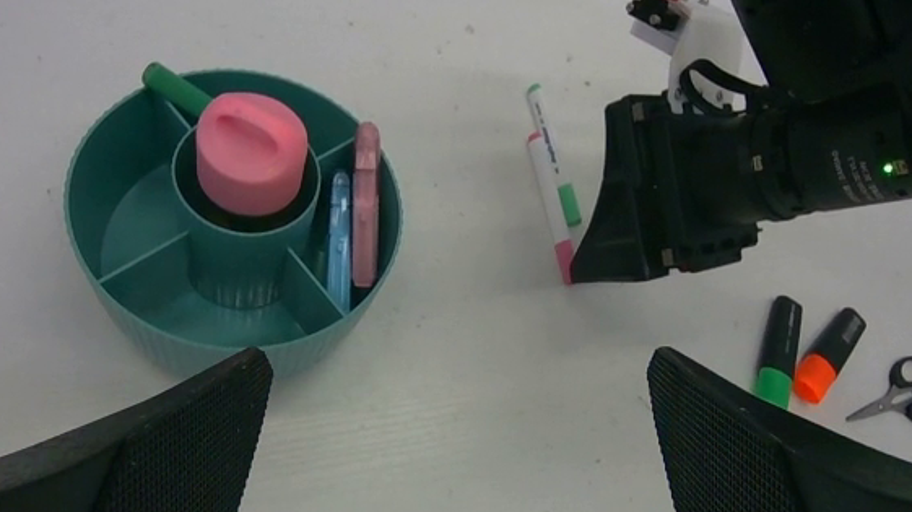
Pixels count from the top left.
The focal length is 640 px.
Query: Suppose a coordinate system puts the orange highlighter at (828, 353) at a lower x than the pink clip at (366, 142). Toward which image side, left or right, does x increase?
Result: left
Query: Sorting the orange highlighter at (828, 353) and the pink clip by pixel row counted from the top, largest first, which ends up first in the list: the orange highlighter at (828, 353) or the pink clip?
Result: the orange highlighter
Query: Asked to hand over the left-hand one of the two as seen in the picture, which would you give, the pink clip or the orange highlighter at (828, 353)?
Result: the pink clip
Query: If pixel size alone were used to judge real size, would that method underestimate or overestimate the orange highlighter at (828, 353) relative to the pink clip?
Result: underestimate
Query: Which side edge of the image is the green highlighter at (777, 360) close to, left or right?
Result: right
